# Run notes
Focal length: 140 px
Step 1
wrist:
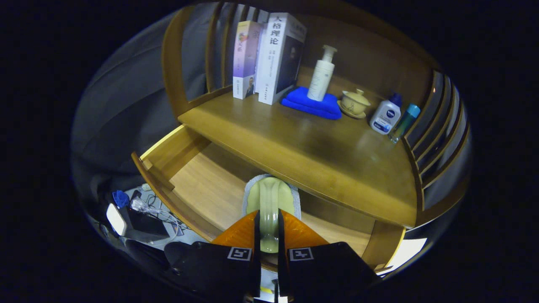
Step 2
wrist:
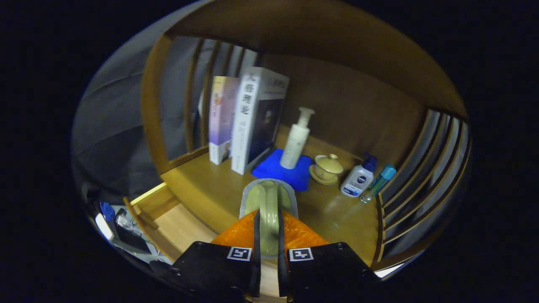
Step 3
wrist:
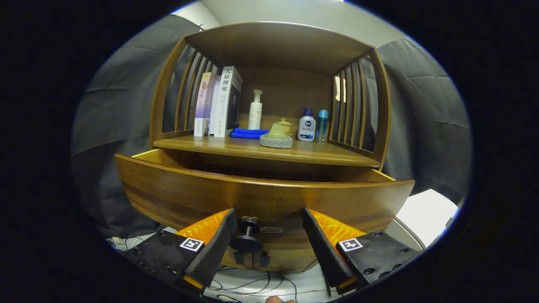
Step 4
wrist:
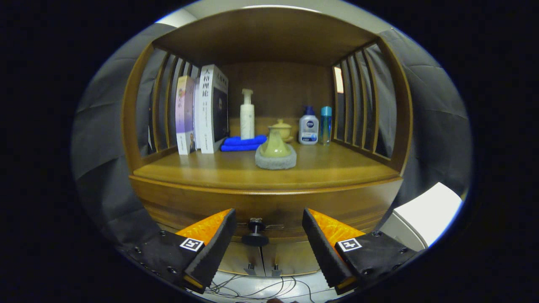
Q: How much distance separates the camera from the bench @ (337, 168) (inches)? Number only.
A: 8.9
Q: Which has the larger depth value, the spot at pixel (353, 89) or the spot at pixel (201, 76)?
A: spot at pixel (353, 89)
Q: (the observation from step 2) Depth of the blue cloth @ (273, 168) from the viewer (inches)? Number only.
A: 13.0
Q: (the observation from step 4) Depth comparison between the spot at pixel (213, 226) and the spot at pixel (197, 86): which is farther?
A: spot at pixel (197, 86)
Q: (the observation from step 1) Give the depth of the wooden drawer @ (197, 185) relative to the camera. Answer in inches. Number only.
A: 10.1
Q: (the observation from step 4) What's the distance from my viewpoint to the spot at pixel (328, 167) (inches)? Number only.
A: 9.0
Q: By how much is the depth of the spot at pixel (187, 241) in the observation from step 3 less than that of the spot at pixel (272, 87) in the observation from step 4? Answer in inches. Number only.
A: 15.2
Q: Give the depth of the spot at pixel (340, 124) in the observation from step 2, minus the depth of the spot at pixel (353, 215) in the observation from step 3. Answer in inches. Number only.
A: 7.5
